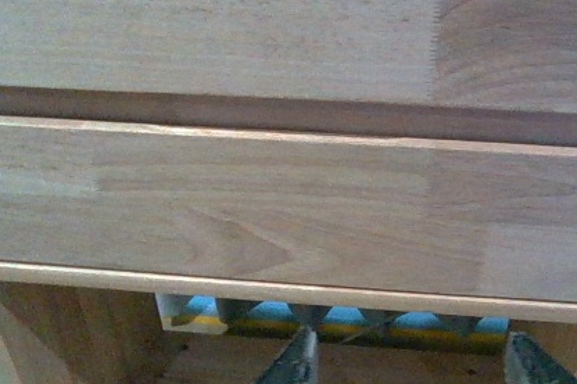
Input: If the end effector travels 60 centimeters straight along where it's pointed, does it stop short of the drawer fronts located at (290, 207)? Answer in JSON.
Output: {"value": false}
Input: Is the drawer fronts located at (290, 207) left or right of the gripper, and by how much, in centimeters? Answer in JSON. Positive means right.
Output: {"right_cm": -6.1}
